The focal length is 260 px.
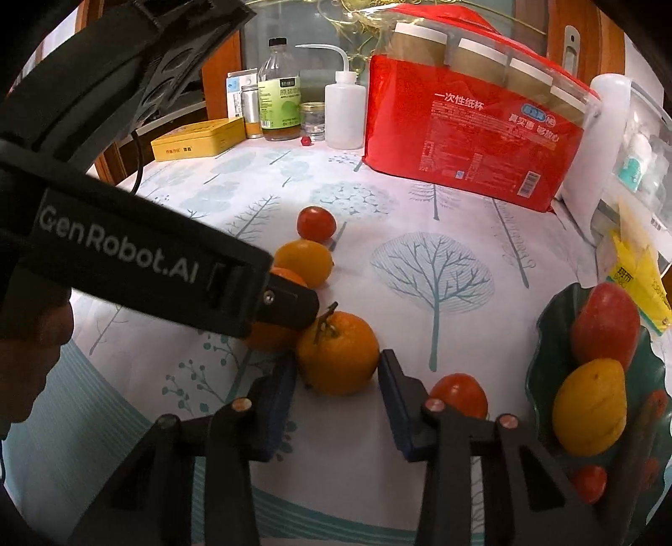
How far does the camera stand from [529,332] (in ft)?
0.48

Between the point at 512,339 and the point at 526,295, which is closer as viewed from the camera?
the point at 512,339

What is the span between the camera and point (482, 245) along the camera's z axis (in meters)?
0.21

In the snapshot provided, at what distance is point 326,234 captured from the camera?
0.625 feet

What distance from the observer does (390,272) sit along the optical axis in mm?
179

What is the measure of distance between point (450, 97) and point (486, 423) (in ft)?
0.90

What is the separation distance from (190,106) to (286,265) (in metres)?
1.58

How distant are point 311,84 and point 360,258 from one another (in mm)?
378

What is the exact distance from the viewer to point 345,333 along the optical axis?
4.24 inches

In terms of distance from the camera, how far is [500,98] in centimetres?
16.9

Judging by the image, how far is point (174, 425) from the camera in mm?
60

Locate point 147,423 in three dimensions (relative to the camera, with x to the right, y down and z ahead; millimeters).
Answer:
(-107, 76, 100)

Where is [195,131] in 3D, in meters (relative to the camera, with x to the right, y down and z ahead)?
(-0.247, -0.274, 0.334)

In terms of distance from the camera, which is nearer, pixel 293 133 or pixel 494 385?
pixel 494 385

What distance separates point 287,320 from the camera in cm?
10.5

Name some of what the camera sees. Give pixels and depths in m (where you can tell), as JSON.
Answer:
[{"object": "lemon", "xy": [587, 404]}, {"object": "dark green fruit dish", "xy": [547, 335], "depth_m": 0.115}, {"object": "red apple", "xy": [607, 325]}, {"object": "stemmed mandarin", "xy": [337, 351], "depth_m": 0.104}]

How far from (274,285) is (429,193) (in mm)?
241

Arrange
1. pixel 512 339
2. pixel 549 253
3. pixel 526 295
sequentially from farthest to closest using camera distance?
pixel 549 253, pixel 526 295, pixel 512 339
